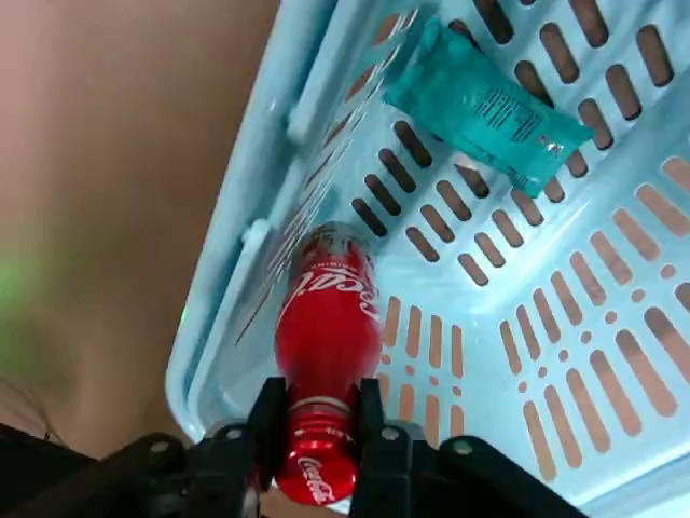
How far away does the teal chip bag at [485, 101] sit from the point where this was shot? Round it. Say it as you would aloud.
Twenty-five centimetres.

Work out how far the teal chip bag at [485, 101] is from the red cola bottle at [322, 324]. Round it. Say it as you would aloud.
Eighteen centimetres.

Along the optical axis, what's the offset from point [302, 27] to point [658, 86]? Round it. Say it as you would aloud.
Fifteen centimetres.

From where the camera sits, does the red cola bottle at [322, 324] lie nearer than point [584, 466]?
Yes.

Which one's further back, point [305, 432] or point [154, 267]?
Point [154, 267].

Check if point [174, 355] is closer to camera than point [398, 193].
Yes.

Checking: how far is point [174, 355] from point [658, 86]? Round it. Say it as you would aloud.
Thirty centimetres.

